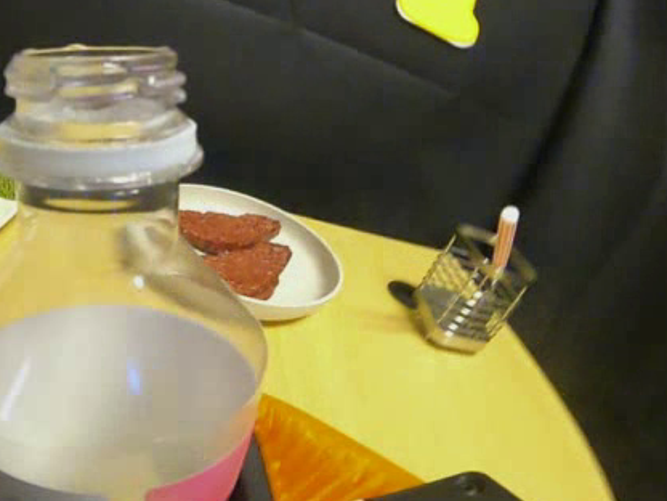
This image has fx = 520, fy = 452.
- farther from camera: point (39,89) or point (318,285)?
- point (318,285)
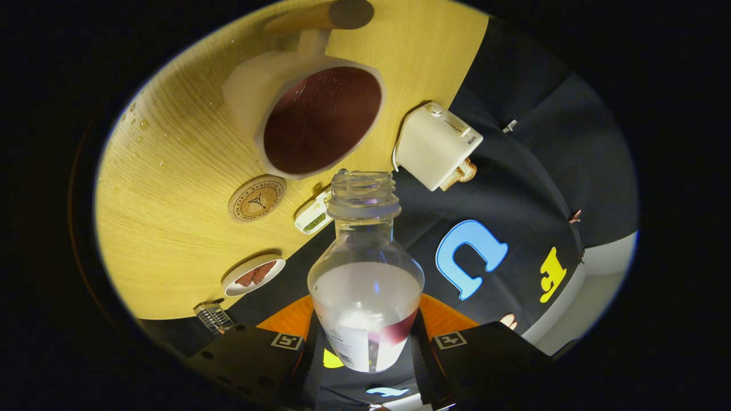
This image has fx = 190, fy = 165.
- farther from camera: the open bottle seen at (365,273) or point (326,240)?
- point (326,240)
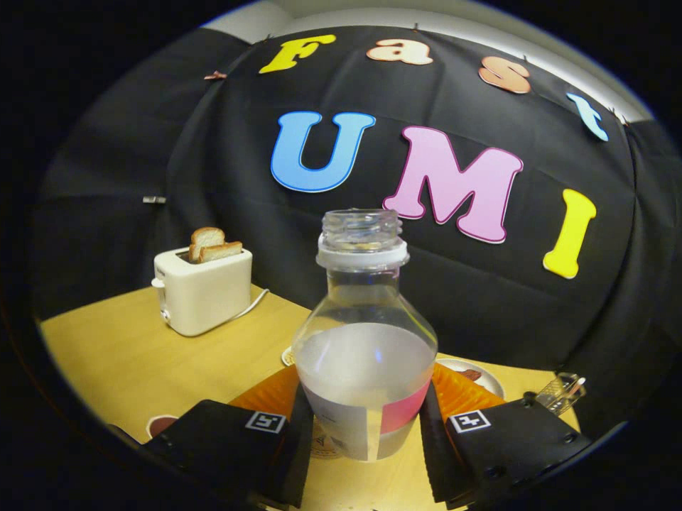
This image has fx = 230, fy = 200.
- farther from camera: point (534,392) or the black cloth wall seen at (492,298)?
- the black cloth wall seen at (492,298)
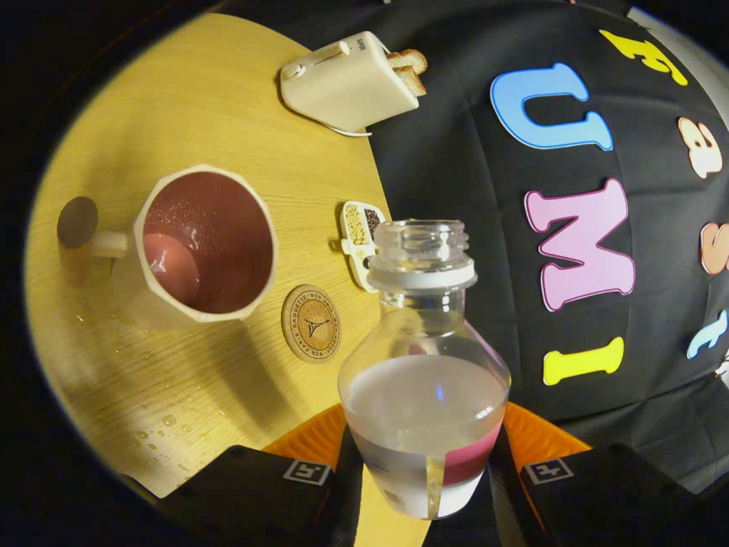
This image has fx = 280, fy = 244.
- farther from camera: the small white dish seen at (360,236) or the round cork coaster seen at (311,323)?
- the small white dish
